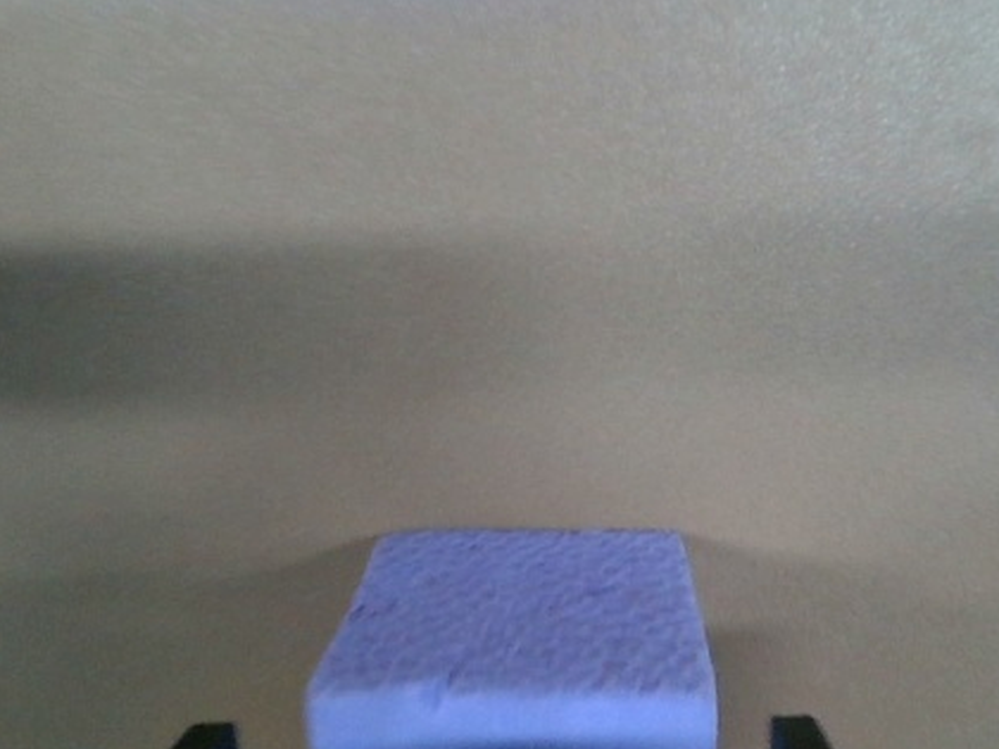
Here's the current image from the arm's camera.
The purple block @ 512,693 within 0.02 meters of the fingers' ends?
no
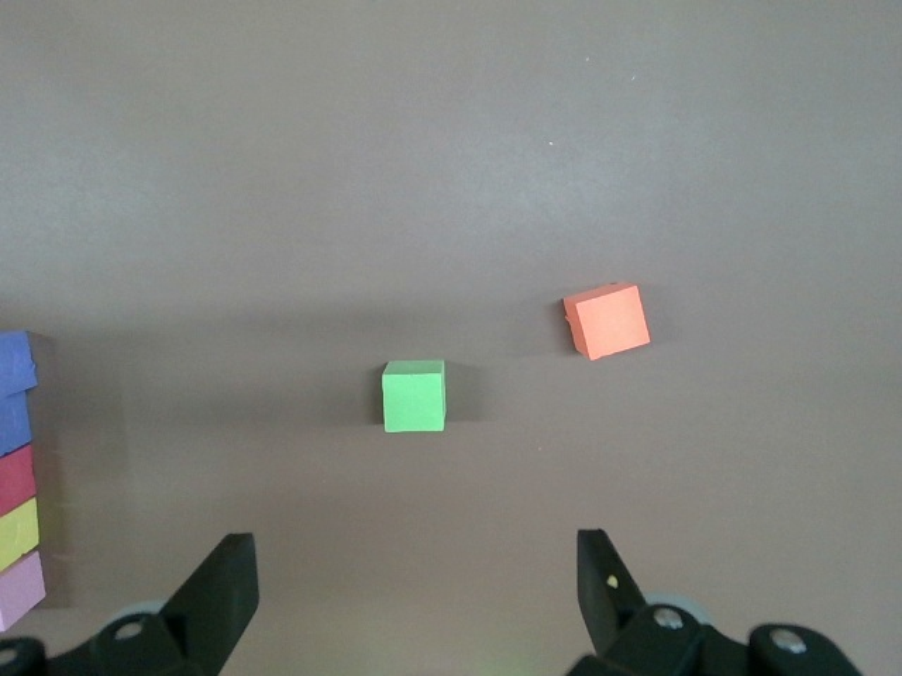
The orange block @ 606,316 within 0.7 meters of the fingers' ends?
yes
